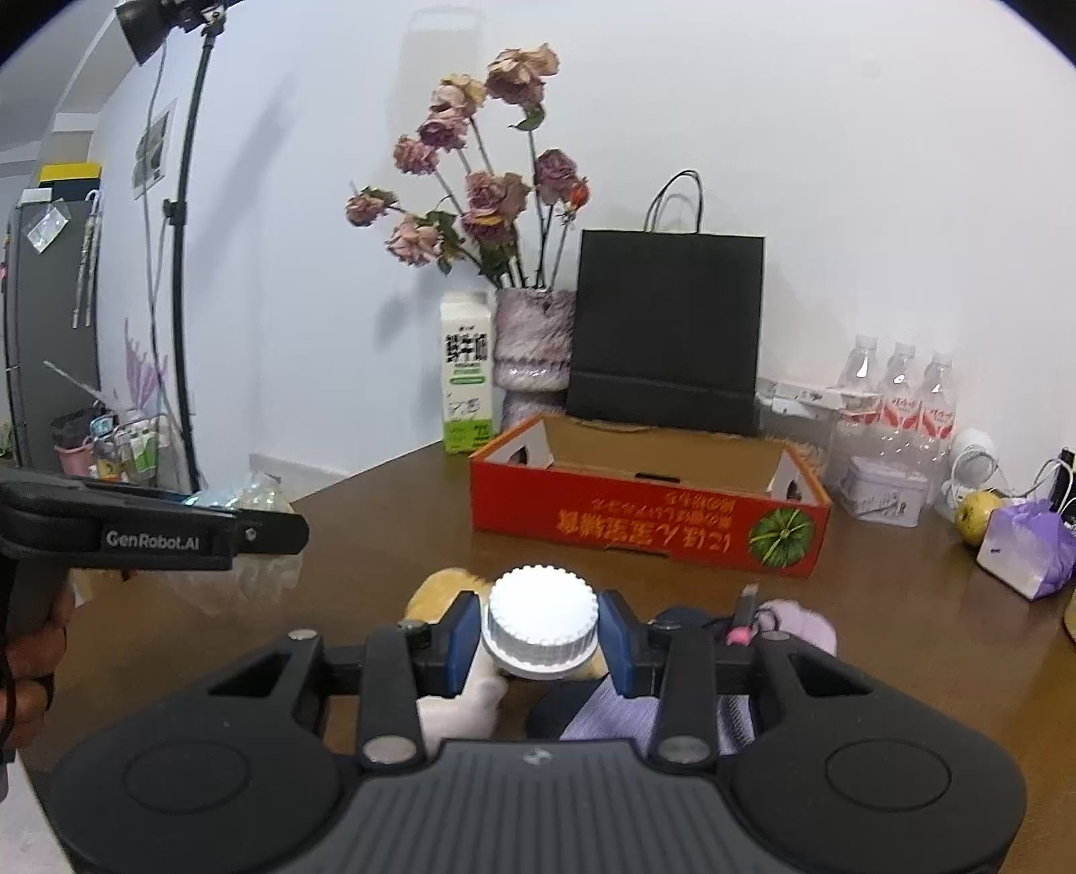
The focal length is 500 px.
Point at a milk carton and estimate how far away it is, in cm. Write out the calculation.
Location: (465, 310)
Opposite edges: (465, 292), (468, 451)
Size in pixels = sqrt((468 - 465)^2 + (451 - 292)^2) = 159 px
Real size: about 24.0 cm
Distance = focal length * real size / size in pixels = 500 * 24.0 / 159 = 75.5 cm
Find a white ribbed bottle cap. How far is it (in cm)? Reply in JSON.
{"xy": [539, 617], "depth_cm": 13.2}
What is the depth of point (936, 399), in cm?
52.8
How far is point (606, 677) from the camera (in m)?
0.24
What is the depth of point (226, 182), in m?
1.04
